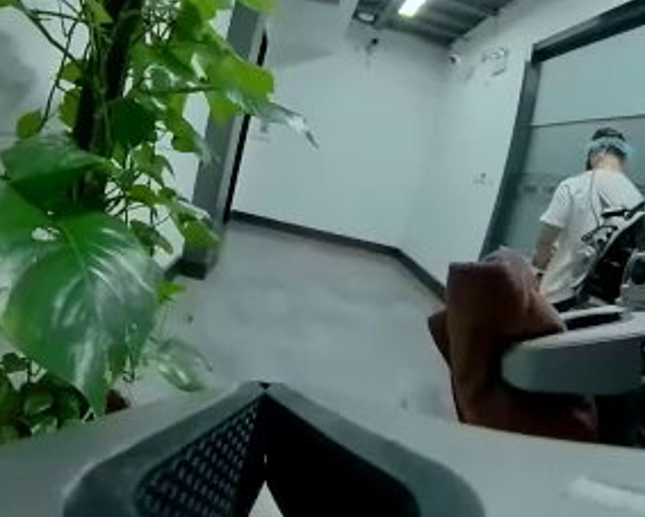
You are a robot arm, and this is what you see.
Camera-to-surface at (327, 10) range? Measure in centimetres.
=> 314 cm.
Camera-to-plant at (87, 210) range? Measure in centimetres.
=> 37 cm.
Camera-to-surface at (286, 324) range? Measure in centimetres.
=> 232 cm.
